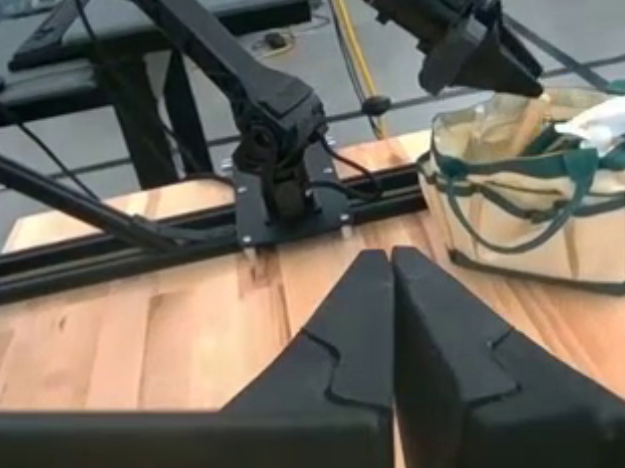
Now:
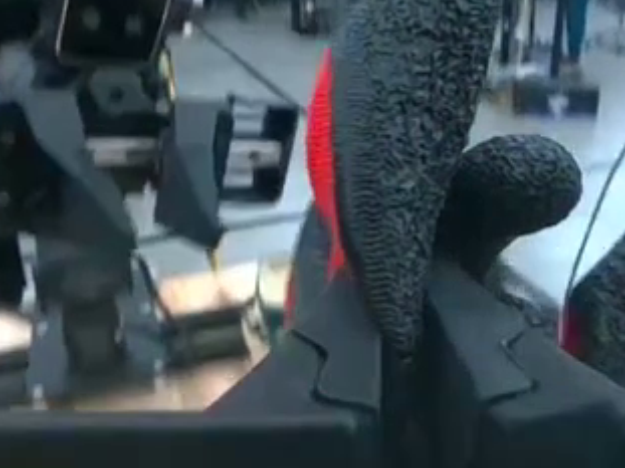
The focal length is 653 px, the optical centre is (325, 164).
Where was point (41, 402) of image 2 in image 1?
[250, 249]
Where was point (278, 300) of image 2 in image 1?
[453, 153]
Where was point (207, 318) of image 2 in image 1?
[385, 177]
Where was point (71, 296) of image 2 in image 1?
[264, 162]
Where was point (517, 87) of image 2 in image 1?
out of view
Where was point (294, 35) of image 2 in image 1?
out of view
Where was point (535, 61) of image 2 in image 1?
out of view
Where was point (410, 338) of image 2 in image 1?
on the gripper
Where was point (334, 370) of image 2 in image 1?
on the gripper
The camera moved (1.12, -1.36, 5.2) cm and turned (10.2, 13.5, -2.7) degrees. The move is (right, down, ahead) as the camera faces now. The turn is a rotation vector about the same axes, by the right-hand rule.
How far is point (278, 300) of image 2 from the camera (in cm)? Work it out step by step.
In image 1: (453, 153)
Lens distortion: small
Corrected for the turn = (453, 153) rotated by (-10.2, -13.5, 2.7) degrees = (295, 272)
Parallax in y = 272 - 300 = -28 px
Pixels from centre = 272 - 164 = 108 px
Depth = (focal length * move down - pixels from centre * move ahead) / parallax = (653 * (-1.36) - 108 * 5.2) / (-28) = (-888.08 - 561.6) / (-28) = -1449.68 / (-28) = 51.8 cm
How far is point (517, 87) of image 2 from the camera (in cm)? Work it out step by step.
In image 1: out of view, so can't triangulate
Estimated depth: about 454.4 cm
